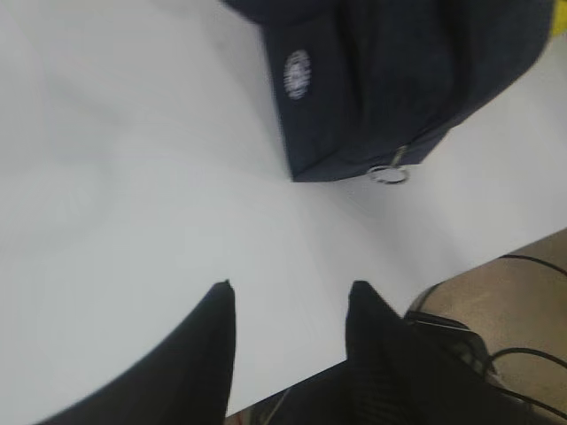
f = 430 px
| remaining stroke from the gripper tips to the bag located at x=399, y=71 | 15.5cm |
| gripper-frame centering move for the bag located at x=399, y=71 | 6.1cm to the right, then 5.4cm up |
